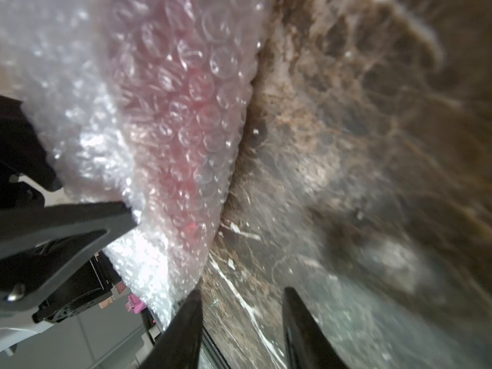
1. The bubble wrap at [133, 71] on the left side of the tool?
Yes.
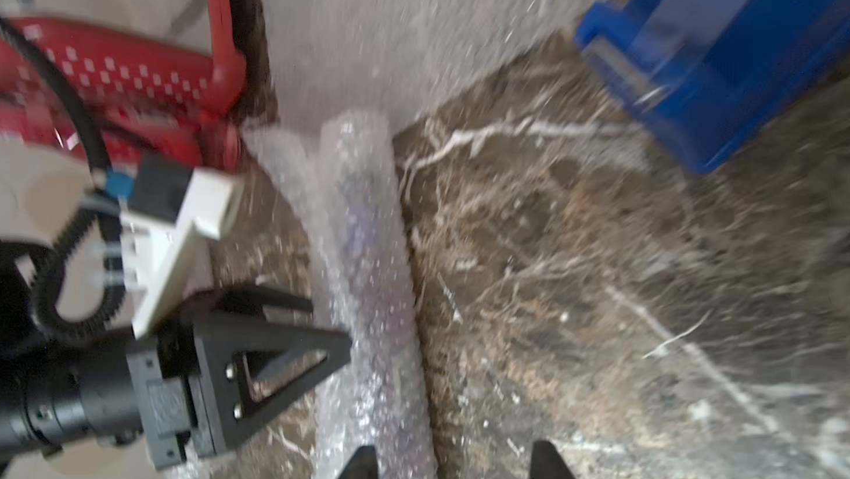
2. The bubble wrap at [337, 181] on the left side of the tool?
Yes.
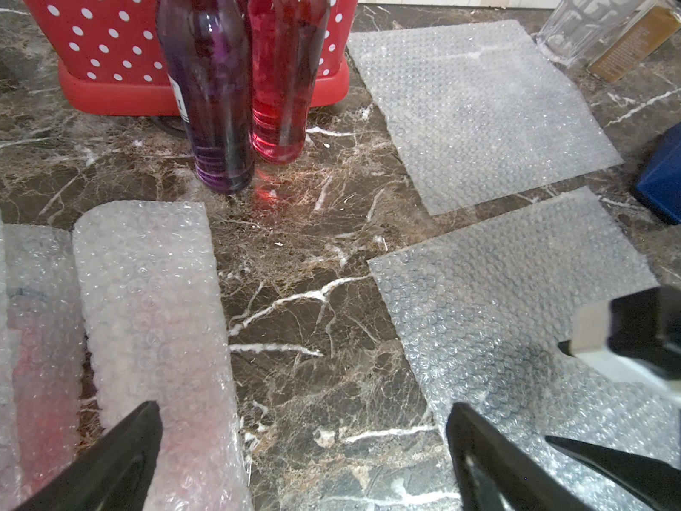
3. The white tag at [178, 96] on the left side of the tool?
Yes.
